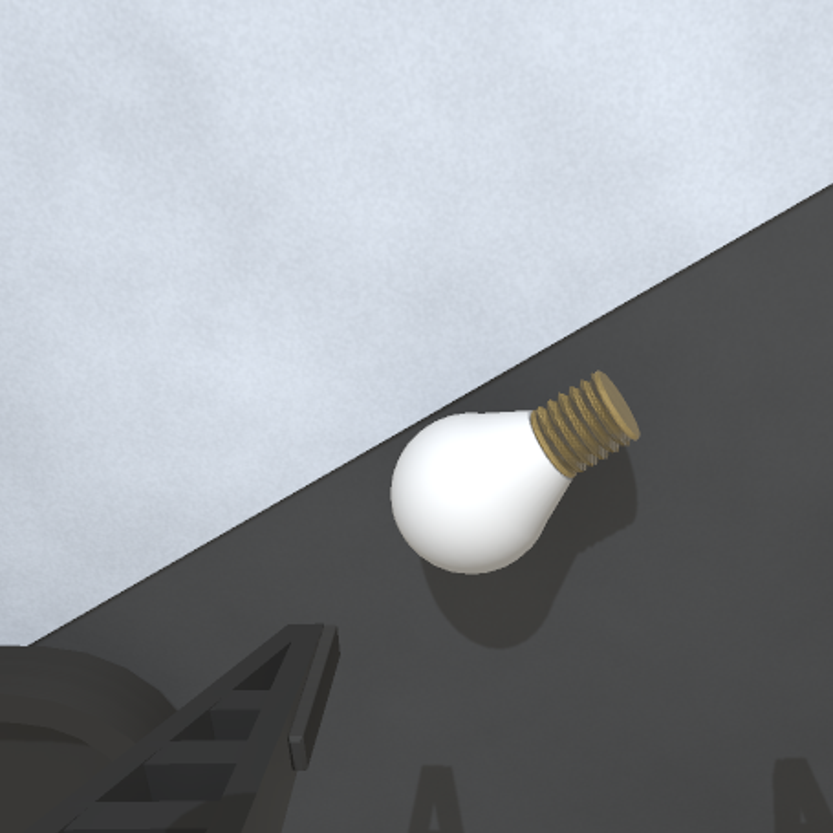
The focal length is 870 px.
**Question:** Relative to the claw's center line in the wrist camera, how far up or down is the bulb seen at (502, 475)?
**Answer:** Estimate: 0.7 cm up.

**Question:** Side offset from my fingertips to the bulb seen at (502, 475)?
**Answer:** My estimate is 1.2 cm left.

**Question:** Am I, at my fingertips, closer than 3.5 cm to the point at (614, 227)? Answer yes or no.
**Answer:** No

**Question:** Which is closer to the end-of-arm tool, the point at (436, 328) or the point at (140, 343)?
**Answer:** Should be the point at (436, 328).

